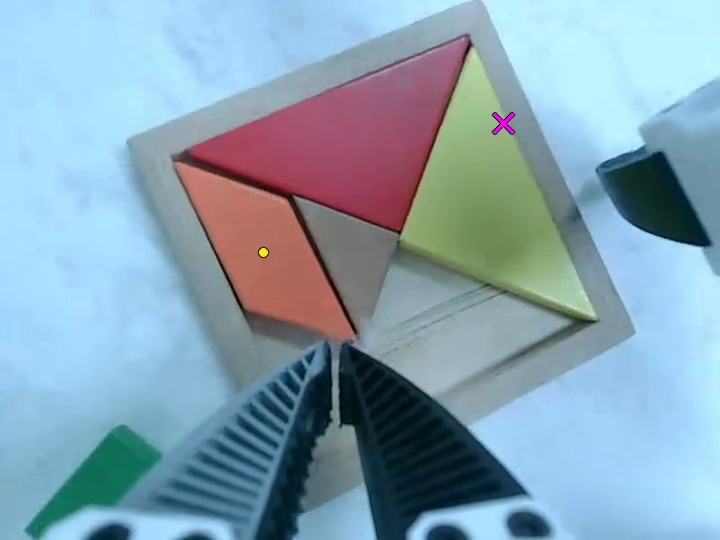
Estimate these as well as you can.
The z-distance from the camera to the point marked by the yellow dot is 15.2 cm.
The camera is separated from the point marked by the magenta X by 16.3 cm.
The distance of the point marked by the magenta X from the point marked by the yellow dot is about 8.7 cm.
